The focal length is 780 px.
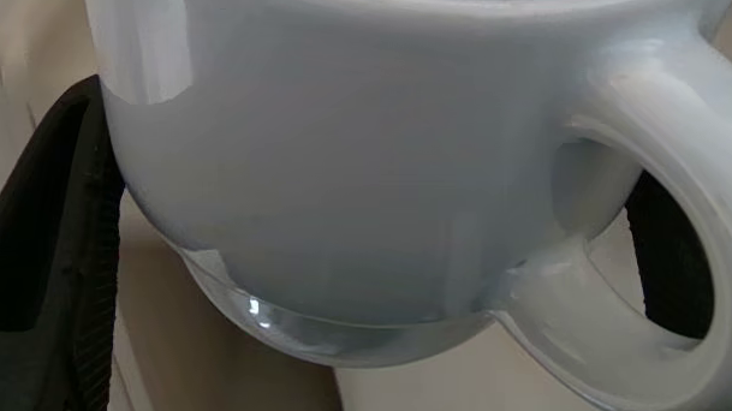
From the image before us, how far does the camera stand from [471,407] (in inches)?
27.32

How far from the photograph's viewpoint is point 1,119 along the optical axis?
1.345 feet

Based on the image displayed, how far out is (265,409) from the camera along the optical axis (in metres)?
0.84

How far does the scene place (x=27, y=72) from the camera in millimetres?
393

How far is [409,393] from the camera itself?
2.260 ft

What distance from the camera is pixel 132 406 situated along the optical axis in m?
0.58
